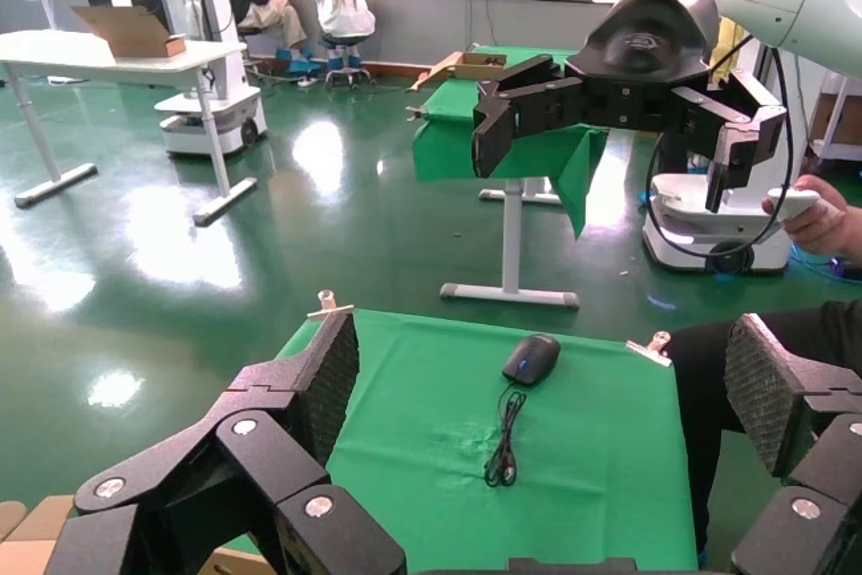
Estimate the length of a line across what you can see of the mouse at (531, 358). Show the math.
Real size ≈ 6.1 cm
Edges: (514, 348), (550, 370)
Size in pixels = √((550 − 514)² + (370 − 348)²) = 42 px
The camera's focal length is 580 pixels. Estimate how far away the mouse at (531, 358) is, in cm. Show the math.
Depth = focal length × real size ÷ size in pixels = 580 × 6.1 ÷ 42 = 84.2 cm
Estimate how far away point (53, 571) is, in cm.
7.5
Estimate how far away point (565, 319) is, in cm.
224.1
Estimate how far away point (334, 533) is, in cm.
8.0
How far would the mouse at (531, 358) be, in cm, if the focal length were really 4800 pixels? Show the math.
Depth = focal length × real size ÷ size in pixels = 4800 × 6.1 ÷ 42 = 697.1 cm
